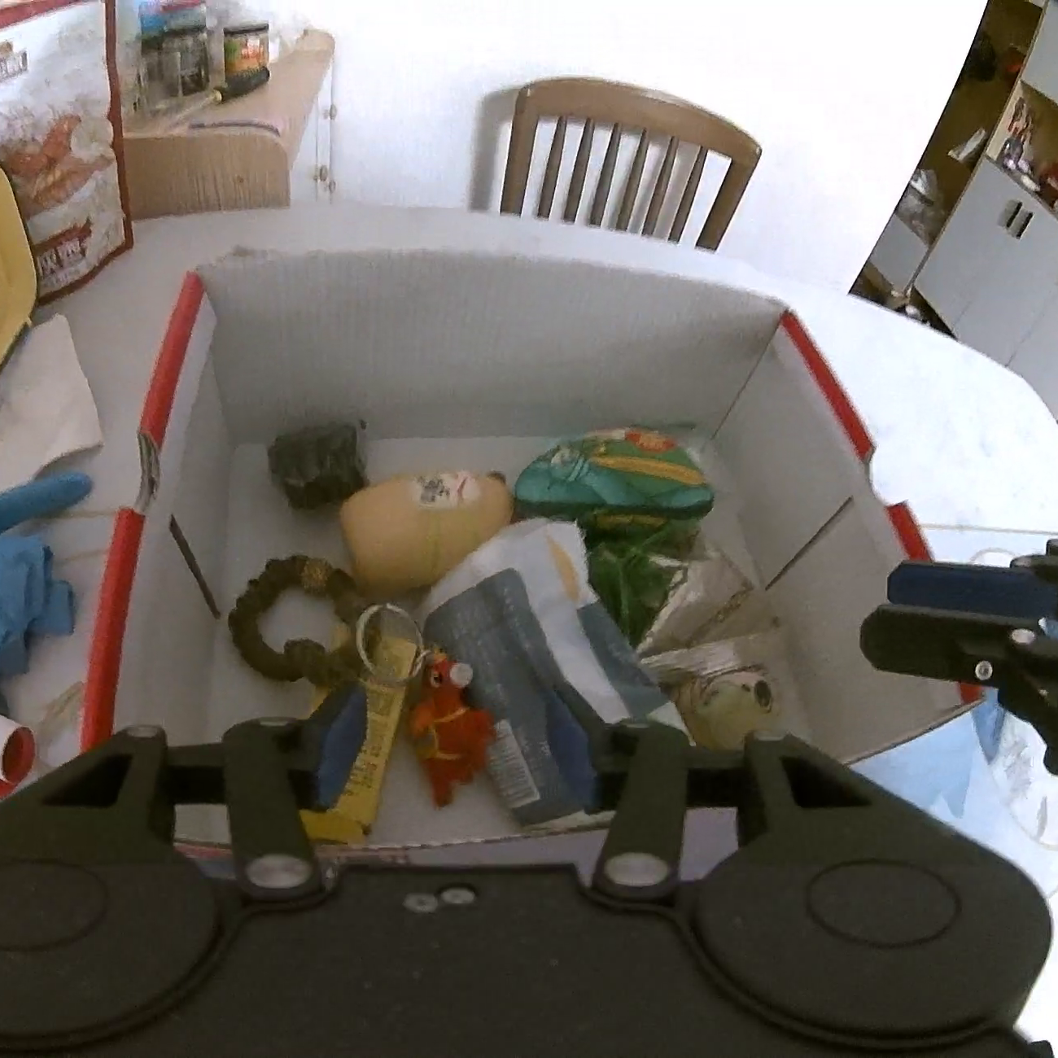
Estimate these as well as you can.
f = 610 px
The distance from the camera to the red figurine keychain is 0.215 metres.
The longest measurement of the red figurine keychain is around 0.048 metres.
